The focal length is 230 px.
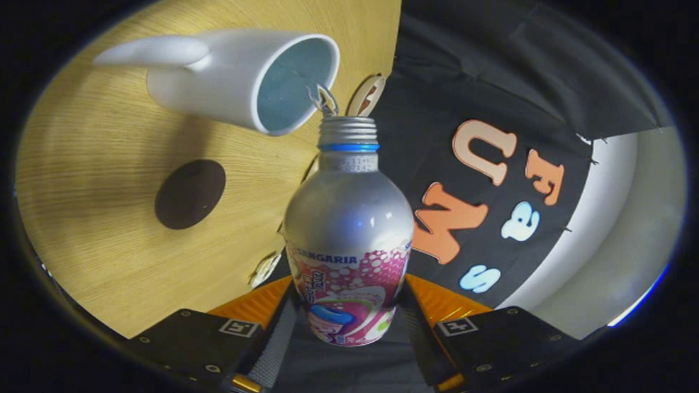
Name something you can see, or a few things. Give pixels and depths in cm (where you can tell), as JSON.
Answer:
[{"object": "wooden table", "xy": [96, 143]}, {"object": "bottle", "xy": [347, 242], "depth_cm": 9.1}, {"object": "dark round coaster", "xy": [190, 194], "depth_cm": 22.1}, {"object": "white cup", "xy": [244, 75], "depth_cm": 7.9}]

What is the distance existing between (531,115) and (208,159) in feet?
3.68

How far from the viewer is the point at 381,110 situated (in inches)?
32.78

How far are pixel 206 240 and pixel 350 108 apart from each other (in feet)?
1.54

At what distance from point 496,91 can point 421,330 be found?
1.00 m

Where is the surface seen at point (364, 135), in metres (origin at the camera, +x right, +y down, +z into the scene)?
(0.007, -0.031, 0.100)

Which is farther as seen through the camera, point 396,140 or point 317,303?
point 396,140

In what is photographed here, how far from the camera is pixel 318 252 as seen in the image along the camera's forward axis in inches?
3.71

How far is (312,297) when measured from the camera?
0.356 feet

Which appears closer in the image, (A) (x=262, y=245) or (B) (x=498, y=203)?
(A) (x=262, y=245)

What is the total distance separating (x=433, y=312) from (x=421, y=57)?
0.89 metres

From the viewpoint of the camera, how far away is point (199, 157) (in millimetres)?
205

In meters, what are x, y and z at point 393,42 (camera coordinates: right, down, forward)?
(0.126, -0.488, 0.497)

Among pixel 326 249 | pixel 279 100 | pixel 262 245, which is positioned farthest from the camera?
pixel 262 245

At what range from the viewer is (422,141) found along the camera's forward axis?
2.722 feet

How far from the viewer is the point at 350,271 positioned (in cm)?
9.5

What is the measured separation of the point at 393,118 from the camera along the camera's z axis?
83.0cm

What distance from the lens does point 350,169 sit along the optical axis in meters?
0.10
